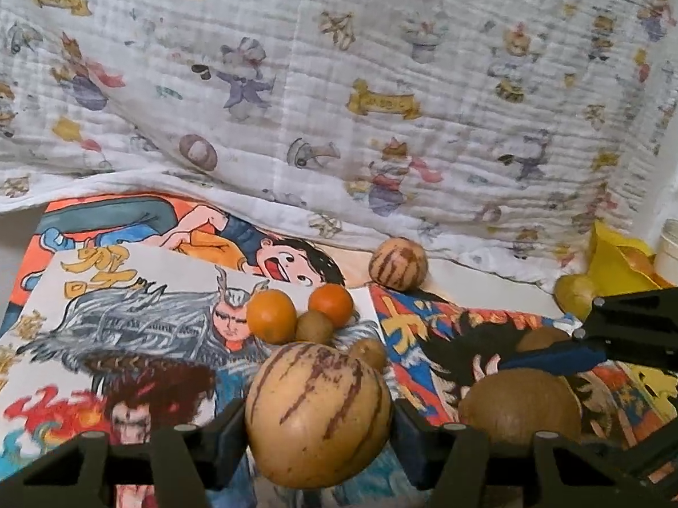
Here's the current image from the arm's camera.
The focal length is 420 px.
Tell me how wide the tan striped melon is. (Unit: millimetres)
Something like 49 mm.
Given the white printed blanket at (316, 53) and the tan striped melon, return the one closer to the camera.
The tan striped melon is in front.
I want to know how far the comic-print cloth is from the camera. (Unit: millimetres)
About 248 mm.
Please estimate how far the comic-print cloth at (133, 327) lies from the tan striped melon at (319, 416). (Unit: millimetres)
Around 169 mm, point to point.
